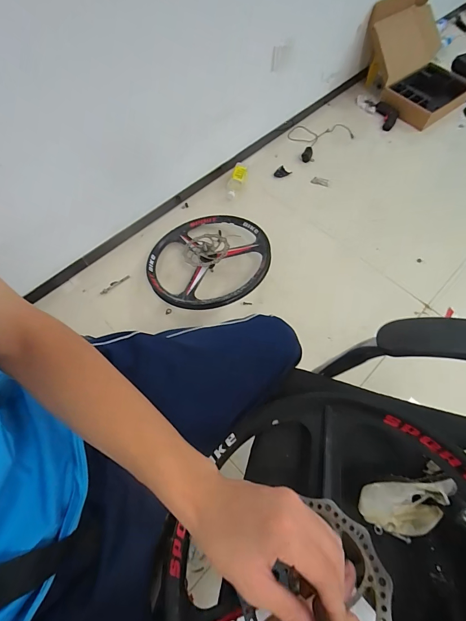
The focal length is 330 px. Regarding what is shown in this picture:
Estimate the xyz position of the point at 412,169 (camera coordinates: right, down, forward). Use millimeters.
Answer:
(751, -592, 1377)

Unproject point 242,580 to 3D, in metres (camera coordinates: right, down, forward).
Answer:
(0.007, 0.206, 0.251)

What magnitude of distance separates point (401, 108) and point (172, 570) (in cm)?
180.5

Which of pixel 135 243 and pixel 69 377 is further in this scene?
pixel 135 243

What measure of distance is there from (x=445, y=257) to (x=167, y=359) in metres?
1.157

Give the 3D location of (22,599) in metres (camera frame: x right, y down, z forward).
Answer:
(-0.204, 0.282, 0.319)

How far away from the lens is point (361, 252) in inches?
48.84

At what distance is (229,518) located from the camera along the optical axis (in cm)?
25.2

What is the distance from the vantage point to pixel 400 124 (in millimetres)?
1537

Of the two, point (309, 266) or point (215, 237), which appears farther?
point (309, 266)

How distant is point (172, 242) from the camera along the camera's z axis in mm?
1197

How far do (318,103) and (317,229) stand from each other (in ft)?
2.554

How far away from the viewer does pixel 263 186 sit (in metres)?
1.349

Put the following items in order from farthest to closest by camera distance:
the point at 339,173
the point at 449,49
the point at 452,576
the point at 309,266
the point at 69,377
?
1. the point at 449,49
2. the point at 339,173
3. the point at 309,266
4. the point at 452,576
5. the point at 69,377

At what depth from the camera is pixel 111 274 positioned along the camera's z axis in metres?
1.141

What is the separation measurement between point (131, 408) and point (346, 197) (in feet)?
4.352

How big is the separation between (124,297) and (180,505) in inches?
36.63

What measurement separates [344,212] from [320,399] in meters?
1.061

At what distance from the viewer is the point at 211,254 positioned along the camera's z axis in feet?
3.522

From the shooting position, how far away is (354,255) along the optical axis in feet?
4.091

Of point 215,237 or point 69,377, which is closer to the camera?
point 69,377

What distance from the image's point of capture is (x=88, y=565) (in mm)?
383

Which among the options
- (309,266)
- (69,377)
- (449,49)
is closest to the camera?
(69,377)
